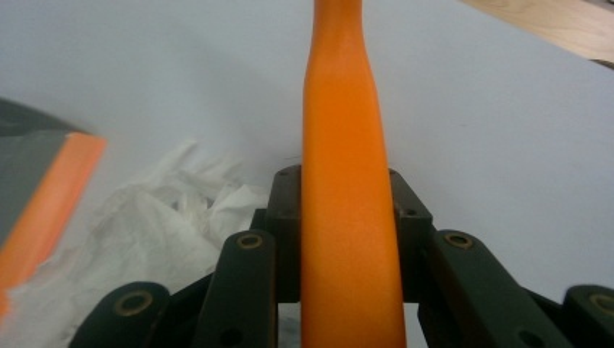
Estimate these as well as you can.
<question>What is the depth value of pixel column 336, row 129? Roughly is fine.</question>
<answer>around 9cm</answer>
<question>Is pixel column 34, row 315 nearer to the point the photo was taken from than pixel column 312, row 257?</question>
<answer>no</answer>
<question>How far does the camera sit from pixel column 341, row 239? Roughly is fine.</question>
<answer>around 7cm</answer>
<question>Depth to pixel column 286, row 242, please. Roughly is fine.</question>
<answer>around 8cm</answer>
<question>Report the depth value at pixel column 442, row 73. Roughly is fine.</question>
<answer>around 19cm</answer>
